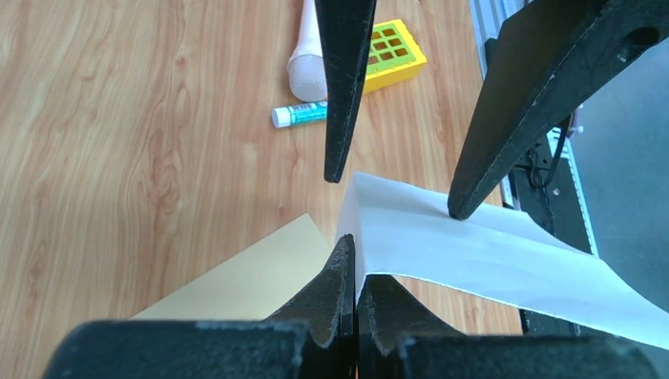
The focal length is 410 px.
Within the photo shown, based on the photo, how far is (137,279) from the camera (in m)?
0.34

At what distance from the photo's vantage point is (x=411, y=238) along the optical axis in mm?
130

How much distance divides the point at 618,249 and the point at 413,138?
0.31 meters

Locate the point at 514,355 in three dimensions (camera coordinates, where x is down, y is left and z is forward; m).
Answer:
(0.013, -0.014, 0.032)

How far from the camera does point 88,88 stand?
38.4 centimetres

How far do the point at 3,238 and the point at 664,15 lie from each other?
0.41 metres

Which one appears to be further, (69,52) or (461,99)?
(461,99)

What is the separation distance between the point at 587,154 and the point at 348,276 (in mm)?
579

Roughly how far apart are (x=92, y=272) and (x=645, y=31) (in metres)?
0.37

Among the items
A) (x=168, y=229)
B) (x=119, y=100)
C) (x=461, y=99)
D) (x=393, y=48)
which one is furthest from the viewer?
(x=461, y=99)

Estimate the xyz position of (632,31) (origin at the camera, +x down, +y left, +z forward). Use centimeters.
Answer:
(-3.6, -6.9, 9.1)

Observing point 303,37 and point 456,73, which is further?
point 456,73

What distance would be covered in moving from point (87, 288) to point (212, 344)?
1.140 feet

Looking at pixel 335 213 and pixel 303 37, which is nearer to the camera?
pixel 335 213

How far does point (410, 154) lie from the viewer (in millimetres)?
465

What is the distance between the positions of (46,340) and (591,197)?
60.0 cm

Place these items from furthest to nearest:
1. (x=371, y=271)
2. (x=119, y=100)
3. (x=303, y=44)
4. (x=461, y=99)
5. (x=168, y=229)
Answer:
(x=461, y=99)
(x=303, y=44)
(x=119, y=100)
(x=168, y=229)
(x=371, y=271)

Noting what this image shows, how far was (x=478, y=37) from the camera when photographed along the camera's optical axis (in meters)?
0.58

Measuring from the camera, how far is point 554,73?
0.339 ft

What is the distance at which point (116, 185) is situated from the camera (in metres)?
0.36

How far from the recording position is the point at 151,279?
0.34 metres

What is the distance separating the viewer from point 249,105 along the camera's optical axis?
0.43 m

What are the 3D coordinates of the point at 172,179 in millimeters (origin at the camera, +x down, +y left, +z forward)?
(-8, 144, 375)
